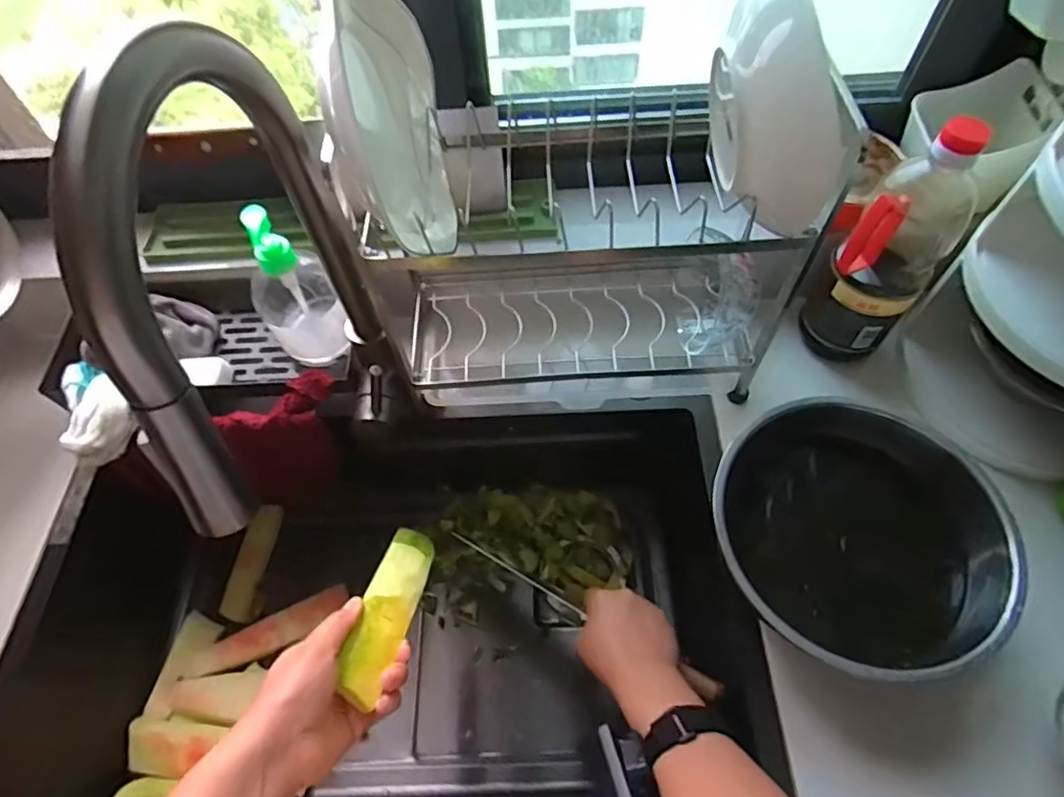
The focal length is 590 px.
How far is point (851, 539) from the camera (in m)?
0.438
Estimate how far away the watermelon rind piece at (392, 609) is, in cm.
48.9
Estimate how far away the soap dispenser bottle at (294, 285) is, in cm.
54.9
